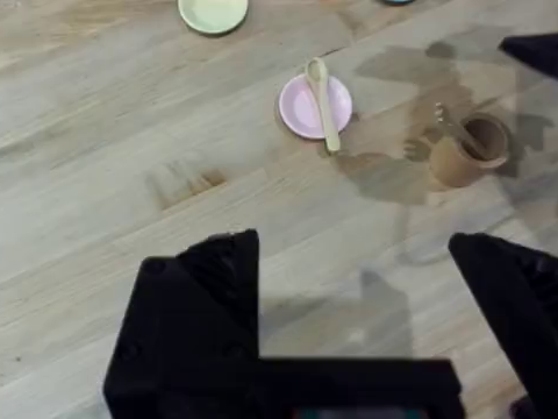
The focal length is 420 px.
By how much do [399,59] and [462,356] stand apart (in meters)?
0.328

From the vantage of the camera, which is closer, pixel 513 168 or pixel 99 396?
pixel 99 396

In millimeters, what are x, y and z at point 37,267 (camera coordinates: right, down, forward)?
(-240, 57, 410)

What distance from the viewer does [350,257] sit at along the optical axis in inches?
17.11

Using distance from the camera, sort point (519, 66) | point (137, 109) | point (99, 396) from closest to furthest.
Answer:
1. point (99, 396)
2. point (137, 109)
3. point (519, 66)

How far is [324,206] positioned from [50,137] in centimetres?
30.2

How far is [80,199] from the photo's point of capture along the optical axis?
430 mm

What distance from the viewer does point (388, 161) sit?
465 millimetres

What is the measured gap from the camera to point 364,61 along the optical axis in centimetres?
49.4

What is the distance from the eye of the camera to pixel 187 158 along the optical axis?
1.474ft

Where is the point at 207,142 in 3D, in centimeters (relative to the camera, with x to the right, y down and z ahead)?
(-7.8, -7.2, 45.6)

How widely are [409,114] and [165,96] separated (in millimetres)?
273

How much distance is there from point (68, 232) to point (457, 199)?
40.7cm

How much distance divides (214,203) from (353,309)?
17.7 centimetres

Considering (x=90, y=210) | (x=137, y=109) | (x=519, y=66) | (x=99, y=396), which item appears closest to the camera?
(x=99, y=396)

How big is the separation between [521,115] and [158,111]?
15.97 inches

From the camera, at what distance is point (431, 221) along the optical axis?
1.478ft

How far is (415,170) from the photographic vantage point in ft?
1.522

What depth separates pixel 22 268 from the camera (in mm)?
408

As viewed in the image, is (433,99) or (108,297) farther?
(433,99)

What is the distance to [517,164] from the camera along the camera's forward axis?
0.474 m

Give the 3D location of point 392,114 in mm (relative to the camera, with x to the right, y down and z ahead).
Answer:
(126, -105, 479)

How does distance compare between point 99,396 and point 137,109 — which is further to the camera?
point 137,109
